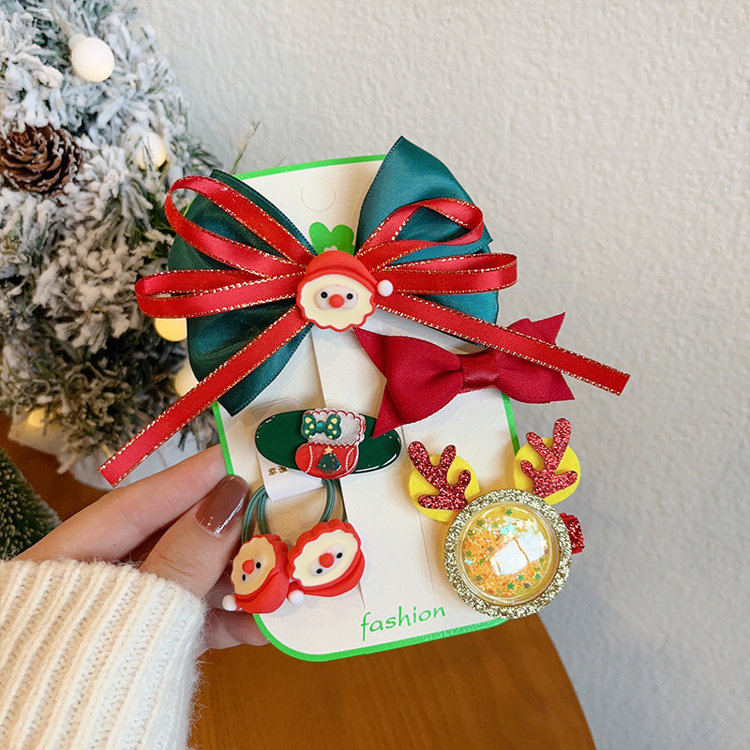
> Which is more close to camera, point column 663, row 258 or the glitter antler located at column 550, row 461?
The glitter antler located at column 550, row 461.
> Find the depth of the green satin bow located at column 377, row 205. Roughly is fine.
About 28 centimeters.
> Tell me the distance from the viewpoint to the hair tie with santa faces. Roughly is fine.
About 28 centimeters.
